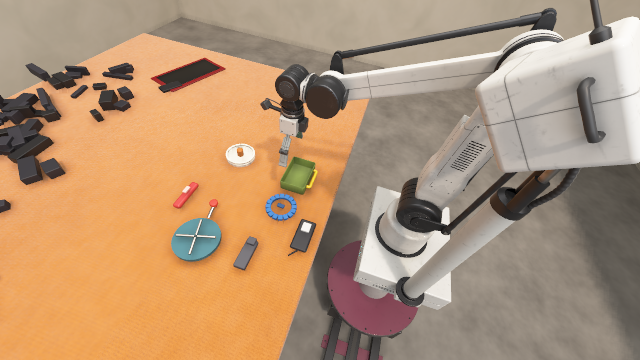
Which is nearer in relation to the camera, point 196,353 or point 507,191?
point 507,191

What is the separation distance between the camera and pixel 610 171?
2.524 meters

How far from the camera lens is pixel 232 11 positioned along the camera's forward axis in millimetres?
3508

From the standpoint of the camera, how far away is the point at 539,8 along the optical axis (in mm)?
2578

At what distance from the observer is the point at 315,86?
2.030 feet

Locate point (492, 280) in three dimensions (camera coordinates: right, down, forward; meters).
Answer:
(1.104, 0.643, 1.677)

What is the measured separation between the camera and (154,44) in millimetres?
1686

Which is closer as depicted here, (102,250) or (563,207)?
(102,250)

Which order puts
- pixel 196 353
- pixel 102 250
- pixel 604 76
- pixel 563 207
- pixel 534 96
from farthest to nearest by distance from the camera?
pixel 563 207 > pixel 102 250 > pixel 196 353 > pixel 534 96 > pixel 604 76

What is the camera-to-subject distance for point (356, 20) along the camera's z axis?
10.295 ft

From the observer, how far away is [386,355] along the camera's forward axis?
4.430 feet

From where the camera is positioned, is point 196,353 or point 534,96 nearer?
point 534,96

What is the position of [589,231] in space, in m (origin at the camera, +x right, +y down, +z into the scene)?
(2.078, 0.397, 2.019)

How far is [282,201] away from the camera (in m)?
1.005

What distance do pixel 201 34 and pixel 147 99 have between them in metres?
2.760

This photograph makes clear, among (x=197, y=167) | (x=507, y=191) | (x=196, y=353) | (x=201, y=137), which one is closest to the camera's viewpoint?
(x=507, y=191)

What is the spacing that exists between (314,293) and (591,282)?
1851 millimetres

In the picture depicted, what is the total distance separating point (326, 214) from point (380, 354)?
897 millimetres

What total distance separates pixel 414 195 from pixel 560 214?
2130mm

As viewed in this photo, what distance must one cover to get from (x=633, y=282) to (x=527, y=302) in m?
0.867

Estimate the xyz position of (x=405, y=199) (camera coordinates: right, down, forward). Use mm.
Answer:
(256, 58, 785)

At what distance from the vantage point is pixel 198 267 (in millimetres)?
812

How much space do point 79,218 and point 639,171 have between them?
4.297 metres
